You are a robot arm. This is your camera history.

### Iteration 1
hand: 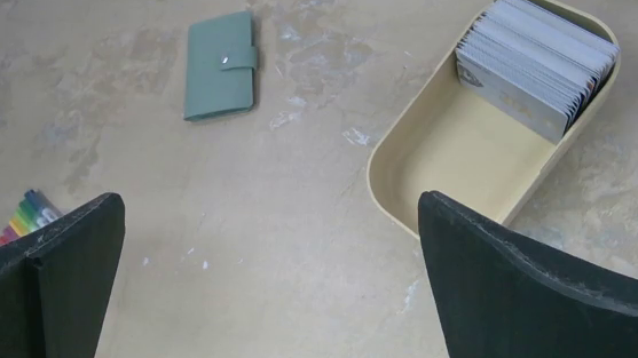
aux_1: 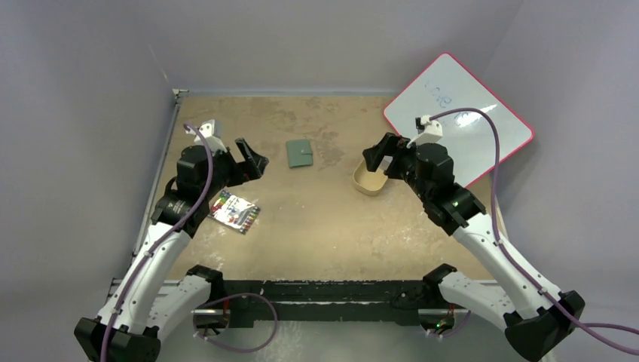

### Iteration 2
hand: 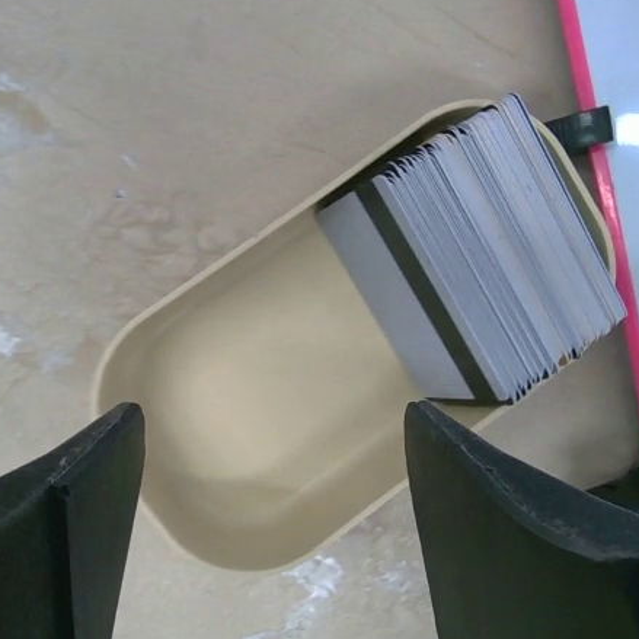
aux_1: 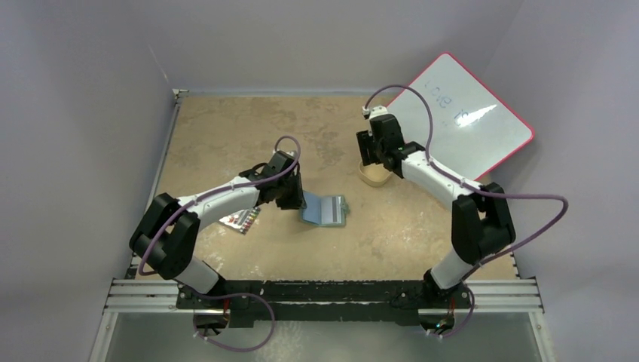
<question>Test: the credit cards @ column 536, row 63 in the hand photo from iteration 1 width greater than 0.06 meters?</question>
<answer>yes</answer>
